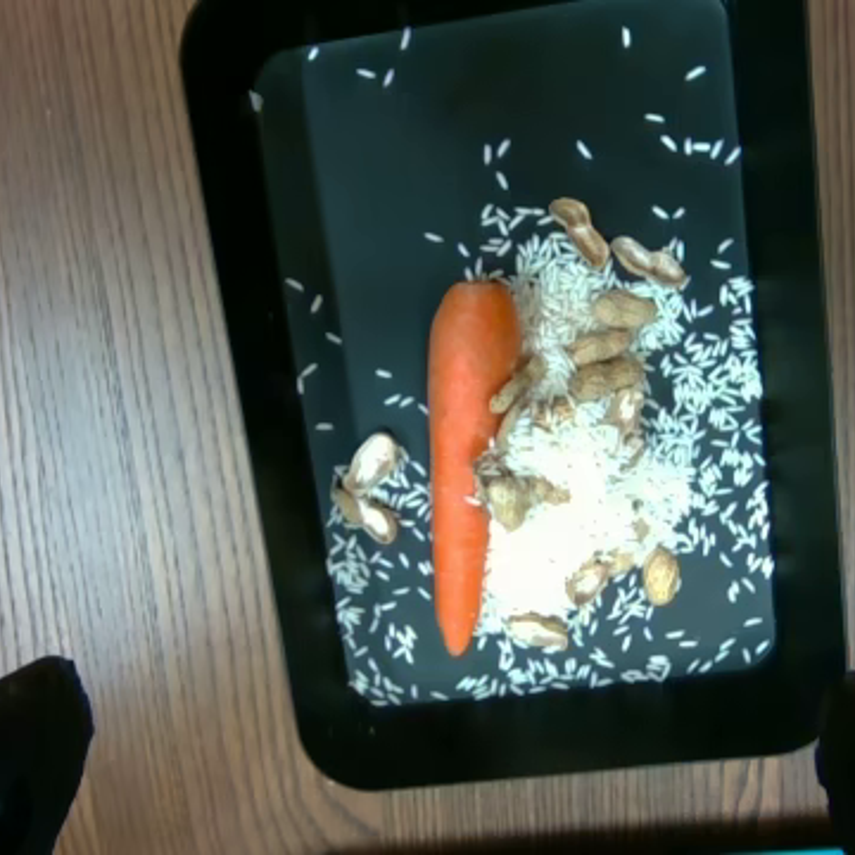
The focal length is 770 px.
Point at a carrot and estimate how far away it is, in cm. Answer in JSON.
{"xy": [478, 331], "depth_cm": 25.5}
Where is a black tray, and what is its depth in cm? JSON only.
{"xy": [735, 713], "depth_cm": 29.5}
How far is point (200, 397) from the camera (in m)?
0.292
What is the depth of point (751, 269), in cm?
27.1
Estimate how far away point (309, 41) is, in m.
0.267
